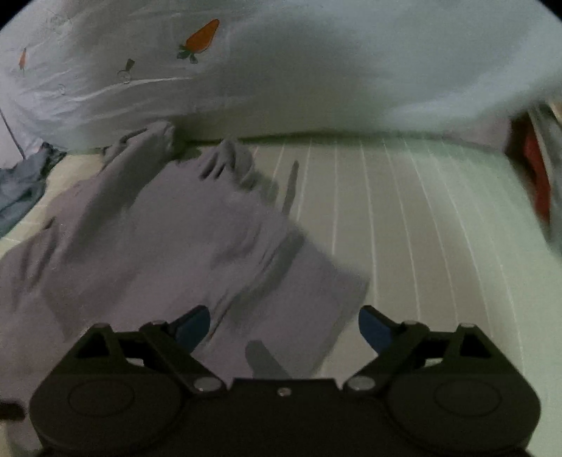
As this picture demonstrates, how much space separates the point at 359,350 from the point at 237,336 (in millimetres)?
89

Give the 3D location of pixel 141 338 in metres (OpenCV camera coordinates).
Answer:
(-0.051, 0.033, 0.079)

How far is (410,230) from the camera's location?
0.801ft

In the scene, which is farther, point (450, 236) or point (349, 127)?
point (349, 127)

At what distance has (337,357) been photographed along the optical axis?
0.173 metres

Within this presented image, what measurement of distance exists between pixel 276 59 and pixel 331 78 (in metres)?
0.075

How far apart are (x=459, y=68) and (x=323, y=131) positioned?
234mm

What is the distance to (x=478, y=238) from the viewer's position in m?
0.230

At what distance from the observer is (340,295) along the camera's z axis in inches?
8.07

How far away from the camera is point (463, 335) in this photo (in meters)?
0.074

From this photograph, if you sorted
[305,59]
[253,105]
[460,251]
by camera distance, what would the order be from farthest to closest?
[253,105]
[305,59]
[460,251]

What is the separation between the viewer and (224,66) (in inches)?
10.83

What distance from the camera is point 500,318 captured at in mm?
171

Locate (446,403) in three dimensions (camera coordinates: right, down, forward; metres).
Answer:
(0.037, 0.036, 0.043)

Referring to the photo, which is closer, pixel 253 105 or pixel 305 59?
pixel 305 59

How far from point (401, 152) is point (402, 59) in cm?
13.8

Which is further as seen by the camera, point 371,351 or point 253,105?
point 253,105

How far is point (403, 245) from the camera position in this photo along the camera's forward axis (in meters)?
0.233

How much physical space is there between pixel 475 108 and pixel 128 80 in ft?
1.737

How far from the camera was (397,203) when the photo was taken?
0.886 feet

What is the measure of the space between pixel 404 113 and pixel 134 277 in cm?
40.9

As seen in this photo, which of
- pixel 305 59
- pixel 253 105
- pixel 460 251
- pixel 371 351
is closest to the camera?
pixel 371 351

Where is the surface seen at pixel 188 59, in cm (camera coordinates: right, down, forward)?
(-12.6, -24.1, 26.2)
